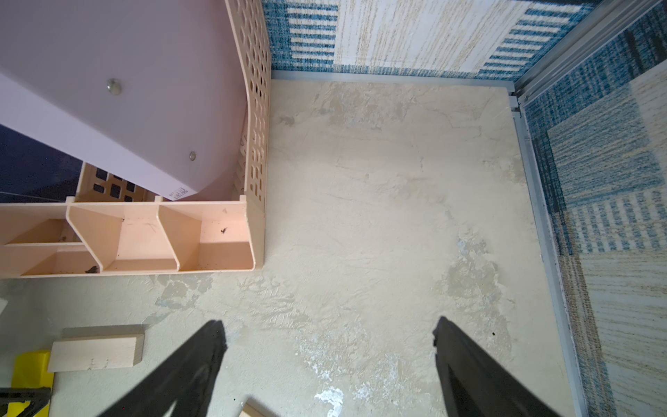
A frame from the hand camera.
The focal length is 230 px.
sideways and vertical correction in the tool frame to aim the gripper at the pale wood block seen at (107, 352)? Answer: Left 25.2 centimetres, then down 16.7 centimetres
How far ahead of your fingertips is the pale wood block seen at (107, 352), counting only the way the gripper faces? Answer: About 10.3 centimetres
